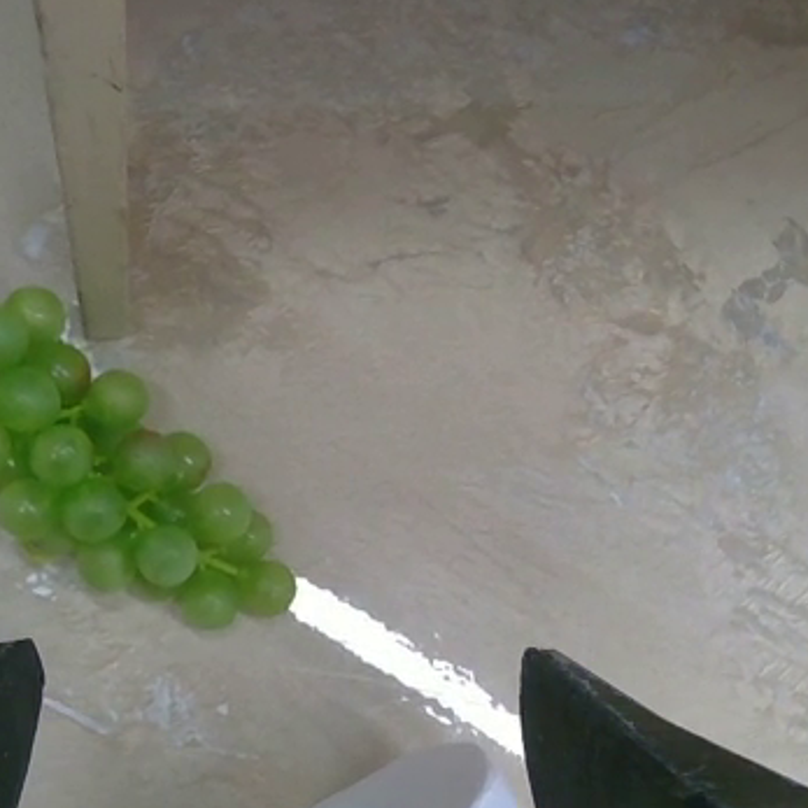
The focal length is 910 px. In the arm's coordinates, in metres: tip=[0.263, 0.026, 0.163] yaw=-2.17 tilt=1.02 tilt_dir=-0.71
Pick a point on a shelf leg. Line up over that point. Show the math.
Shelf leg: at (82, 117)
Going straight down, the gripper lands at: (209, 671)
Offset right in the image ≈ -0.036 m
Offset up in the image ≈ 0.105 m
Image right, in the arm's axes = (cos(yaw), sin(yaw)) = (cos(-2.17), sin(-2.17)) = (-0.564, -0.826)
Image up, in the arm's axes = (-sin(yaw), cos(yaw)) = (0.826, -0.564)
Move = offset right × image right + offset up × image up = -0.036 × (-0.564, -0.826) + 0.105 × (0.826, -0.564) = (0.107, -0.029) m
New position = tip + move = (0.263, 0.026) + (0.107, -0.029) = (0.370, -0.003) m
Distance to move = √(0.107² + (-0.029)²) = 0.111 m
Lined up to begin with (within 0.02 m)? 0.111 ≥ 0.02, so no
